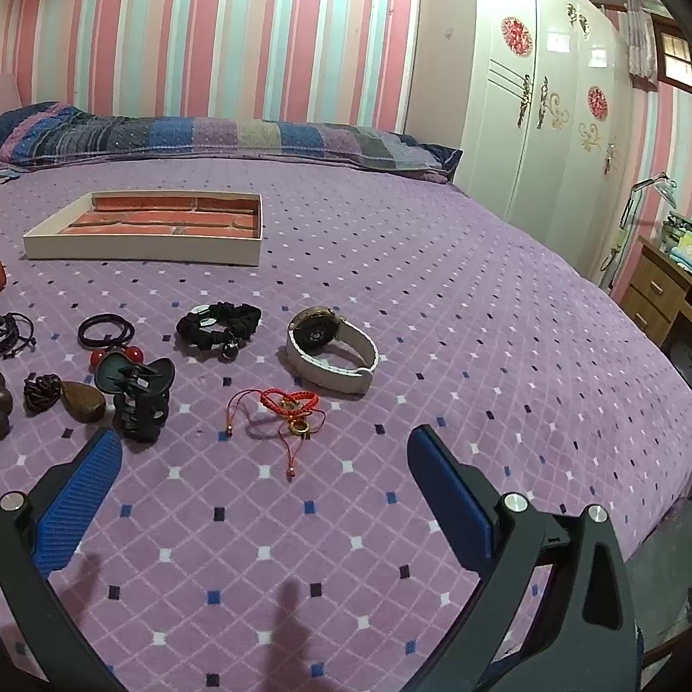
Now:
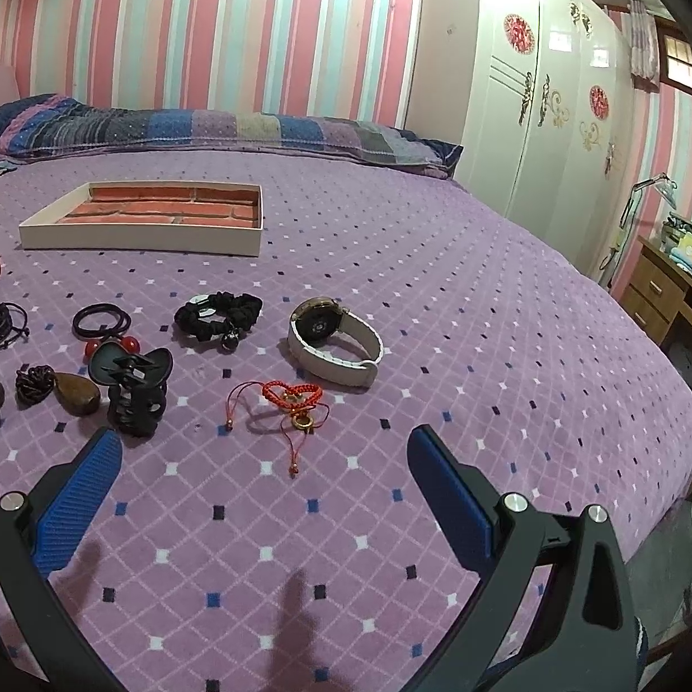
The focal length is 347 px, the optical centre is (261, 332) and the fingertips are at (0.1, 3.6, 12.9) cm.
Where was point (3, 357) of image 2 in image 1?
[10, 366]
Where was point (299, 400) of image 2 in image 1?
[296, 407]
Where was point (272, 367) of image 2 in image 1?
[271, 375]
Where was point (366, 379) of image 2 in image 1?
[362, 386]
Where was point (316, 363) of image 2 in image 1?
[313, 371]
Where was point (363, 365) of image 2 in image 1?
[358, 372]
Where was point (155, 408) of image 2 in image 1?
[158, 415]
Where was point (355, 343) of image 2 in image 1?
[351, 350]
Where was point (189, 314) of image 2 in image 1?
[190, 324]
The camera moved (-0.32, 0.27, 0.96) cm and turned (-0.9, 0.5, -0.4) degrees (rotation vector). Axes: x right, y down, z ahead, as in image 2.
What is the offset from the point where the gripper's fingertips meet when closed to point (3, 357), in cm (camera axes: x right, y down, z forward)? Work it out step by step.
Same point in image 1: (10, 366)
Lens distortion: too large to triangulate
Depth by eye ≈ 22.6 cm
Right of the camera ≈ -21.2 cm
Down from the camera ≈ 2.0 cm
Offset = (right, down, depth) - fingertips = (-21.2, 2.0, 22.6) - (0.1, 3.6, 12.9) = (-21.3, -1.6, 9.7) cm
Would closing now pinch that exact spot? no
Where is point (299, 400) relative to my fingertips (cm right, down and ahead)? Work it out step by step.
Same point in image 1: (296, 407)
Lens distortion: small
With the camera's turn undone = (296, 407) rotated by (0.9, -0.5, 0.4) degrees = (292, 401)
Disparity in x = 292 - 299 = -7 px, too small to triangulate
Depth by eye ≈ 22.2 cm
Right of the camera = (x - centre x) · depth / focal length = (299 - 261) · 22.2 / 347 = 2.4 cm
Down from the camera = (y - centre y) · depth / focal length = (400 - 332) · 22.2 / 347 = 4.4 cm
Offset = (right, down, depth) - fingertips = (2.4, 4.4, 22.2) - (0.1, 3.6, 12.9) = (2.3, 0.8, 9.3) cm
Would closing now pinch that exact spot? no
